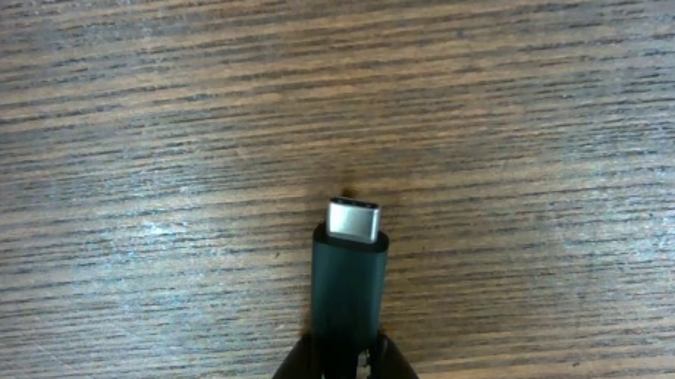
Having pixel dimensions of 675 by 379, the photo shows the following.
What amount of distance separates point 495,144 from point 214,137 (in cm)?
4.3

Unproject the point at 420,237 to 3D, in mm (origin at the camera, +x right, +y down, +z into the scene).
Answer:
(14, 8, 81)

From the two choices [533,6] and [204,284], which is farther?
[204,284]

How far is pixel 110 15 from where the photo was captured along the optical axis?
0.065m

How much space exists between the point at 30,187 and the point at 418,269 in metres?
0.067

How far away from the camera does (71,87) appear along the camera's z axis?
7.0 centimetres

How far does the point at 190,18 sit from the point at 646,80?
0.065 meters

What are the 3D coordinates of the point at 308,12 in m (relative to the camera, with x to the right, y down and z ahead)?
(-0.004, -0.024, 0.064)

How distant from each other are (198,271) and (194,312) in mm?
10

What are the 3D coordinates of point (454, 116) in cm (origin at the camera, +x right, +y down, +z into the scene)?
(1.8, -1.1, 7.1)

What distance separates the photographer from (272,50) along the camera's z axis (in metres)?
0.067

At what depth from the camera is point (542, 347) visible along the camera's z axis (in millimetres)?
94

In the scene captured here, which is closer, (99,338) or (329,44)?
(329,44)

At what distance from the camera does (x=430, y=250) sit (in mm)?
83

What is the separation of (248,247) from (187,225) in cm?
1.1

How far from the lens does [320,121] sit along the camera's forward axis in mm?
72

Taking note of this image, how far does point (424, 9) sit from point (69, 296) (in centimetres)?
8.0

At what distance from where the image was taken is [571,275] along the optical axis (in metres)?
0.085

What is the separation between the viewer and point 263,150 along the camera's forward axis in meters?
0.074

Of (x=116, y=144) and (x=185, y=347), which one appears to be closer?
(x=116, y=144)

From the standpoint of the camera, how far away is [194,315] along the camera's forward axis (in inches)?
3.59
